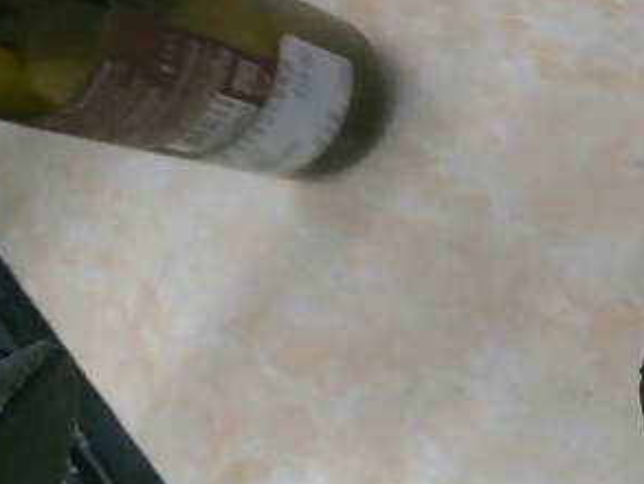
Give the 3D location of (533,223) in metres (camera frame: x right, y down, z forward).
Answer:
(0.083, -0.008, 0.371)

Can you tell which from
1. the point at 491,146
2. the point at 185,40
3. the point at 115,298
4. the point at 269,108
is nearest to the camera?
the point at 185,40

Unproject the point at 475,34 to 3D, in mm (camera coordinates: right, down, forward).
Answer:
(67, -91, 411)

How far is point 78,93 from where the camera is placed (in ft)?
0.926

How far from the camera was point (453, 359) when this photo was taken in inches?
14.60

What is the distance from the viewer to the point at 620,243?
0.351 m

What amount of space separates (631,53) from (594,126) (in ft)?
0.109

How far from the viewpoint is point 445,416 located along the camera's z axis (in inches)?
14.38

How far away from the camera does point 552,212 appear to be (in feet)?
1.207

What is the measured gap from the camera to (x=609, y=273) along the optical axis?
349 mm

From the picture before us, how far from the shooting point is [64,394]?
0.147 meters

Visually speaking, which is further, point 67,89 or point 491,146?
point 491,146

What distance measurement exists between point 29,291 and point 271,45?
238 millimetres

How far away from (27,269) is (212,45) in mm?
244

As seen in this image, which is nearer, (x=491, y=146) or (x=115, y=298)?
(x=491, y=146)

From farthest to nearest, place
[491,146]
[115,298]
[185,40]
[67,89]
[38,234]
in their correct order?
[38,234], [115,298], [491,146], [185,40], [67,89]

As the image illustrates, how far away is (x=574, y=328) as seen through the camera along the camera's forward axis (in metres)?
0.350

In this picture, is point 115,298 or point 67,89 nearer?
point 67,89

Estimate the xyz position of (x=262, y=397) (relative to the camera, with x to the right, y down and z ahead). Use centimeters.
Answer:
(-2.5, 6.6, 41.0)

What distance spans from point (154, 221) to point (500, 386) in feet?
0.648

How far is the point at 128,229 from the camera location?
47.9 cm

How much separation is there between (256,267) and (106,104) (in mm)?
156

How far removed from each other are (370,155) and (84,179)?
169mm
